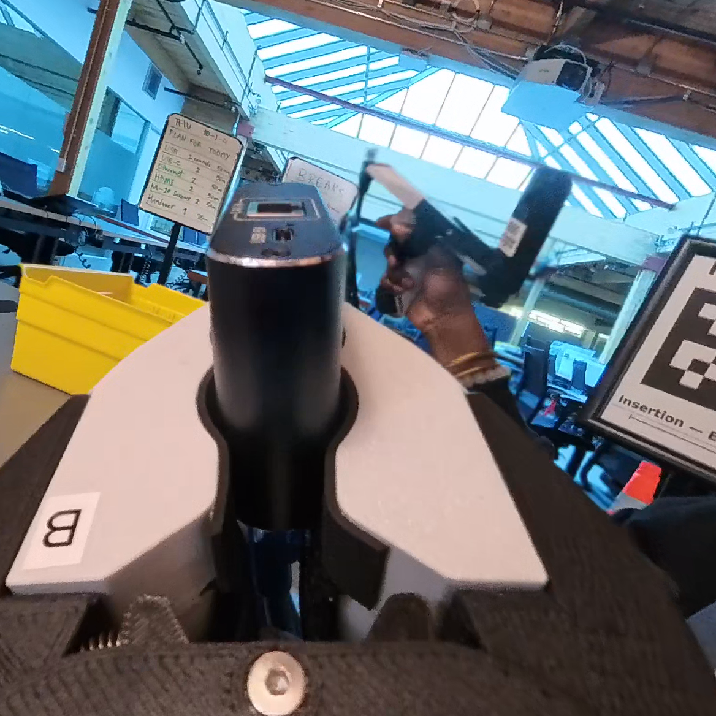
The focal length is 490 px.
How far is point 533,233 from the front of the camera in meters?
0.470

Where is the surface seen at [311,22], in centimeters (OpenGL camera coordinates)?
(-42.4, 280.5, -400.9)

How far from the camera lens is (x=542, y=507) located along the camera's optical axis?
0.078 m

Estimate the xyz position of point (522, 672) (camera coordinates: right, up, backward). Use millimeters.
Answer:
(17, -34, -58)

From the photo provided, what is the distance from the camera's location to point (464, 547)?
2.77 inches

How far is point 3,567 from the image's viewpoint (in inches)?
2.29

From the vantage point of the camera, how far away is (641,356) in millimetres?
758

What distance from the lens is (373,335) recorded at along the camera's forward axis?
112 millimetres

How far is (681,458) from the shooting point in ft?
2.322

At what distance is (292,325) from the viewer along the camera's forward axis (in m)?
0.075

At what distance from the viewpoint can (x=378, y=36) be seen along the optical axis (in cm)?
402.7

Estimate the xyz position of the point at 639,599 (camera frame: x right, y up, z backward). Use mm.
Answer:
(33, -29, -68)
